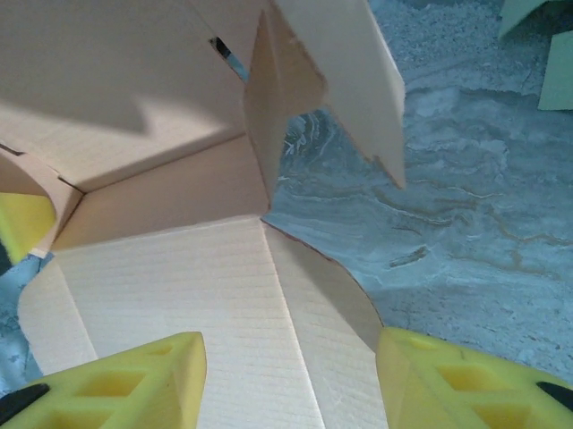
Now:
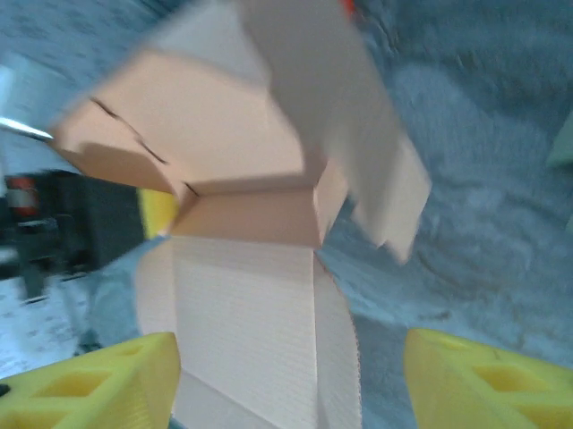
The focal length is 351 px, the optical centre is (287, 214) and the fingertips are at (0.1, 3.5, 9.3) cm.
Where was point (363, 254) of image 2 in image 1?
[311, 210]
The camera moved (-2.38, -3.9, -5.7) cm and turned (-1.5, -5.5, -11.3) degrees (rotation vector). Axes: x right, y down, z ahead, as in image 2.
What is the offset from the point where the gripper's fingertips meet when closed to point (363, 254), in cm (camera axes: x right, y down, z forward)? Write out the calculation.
Match in image 1: (311, 210)
Lens distortion: small
Without the rotation = (311, 210) rotated by (1.5, 5.5, 11.3) degrees = (346, 209)
Shift in y = 209 - 254 = -45 px
Pixels from centre = 209 - 214 = -5 px
Depth = (focal length × move down - pixels from centre × move ahead) / shift = (351 × (-3.9) - (-5) × (-5.7)) / (-45) = (-1368.9 - 28.5) / (-45) = -1397.4 / (-45) = 31.1 cm
Right of the camera = (x - centre x) × depth / focal length = (363 - 287) × 31.1 / 351 = 6.7 cm
Down from the camera = (y - centre y) × depth / focal length = (254 - 214) × 31.1 / 351 = 3.5 cm
Offset = (right, down, depth) - fingertips = (6.7, 3.5, 31.1) - (0.1, 3.5, 9.3) = (6.6, 0.0, 21.8) cm
If I closed now, would that point be between the fingertips? no
